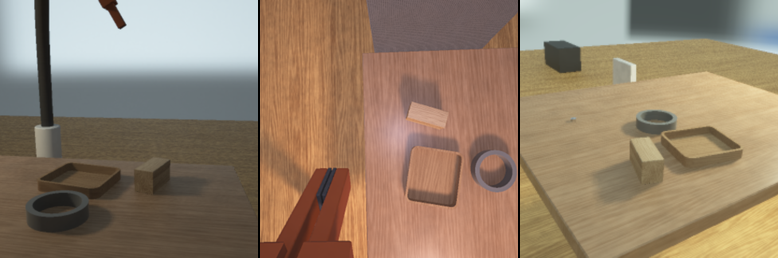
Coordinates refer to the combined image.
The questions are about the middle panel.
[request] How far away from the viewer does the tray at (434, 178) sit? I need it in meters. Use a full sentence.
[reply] The camera is separated from the tray at (434, 178) by 0.427 metres.
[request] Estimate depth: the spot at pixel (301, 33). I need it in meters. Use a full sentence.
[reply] The spot at pixel (301, 33) appears at a camera distance of 1.125 metres.
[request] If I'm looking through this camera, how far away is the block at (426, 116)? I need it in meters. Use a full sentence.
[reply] Measured from the camera, the block at (426, 116) is 0.397 metres away.
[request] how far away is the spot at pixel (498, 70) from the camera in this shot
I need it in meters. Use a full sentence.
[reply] The spot at pixel (498, 70) sits 0.451 metres from the camera.
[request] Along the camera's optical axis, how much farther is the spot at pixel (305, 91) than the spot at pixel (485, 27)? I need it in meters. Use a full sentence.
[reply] The depth of the spot at pixel (305, 91) exceeds that of the spot at pixel (485, 27) by 0.188 metres.
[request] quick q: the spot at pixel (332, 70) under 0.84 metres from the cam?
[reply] no
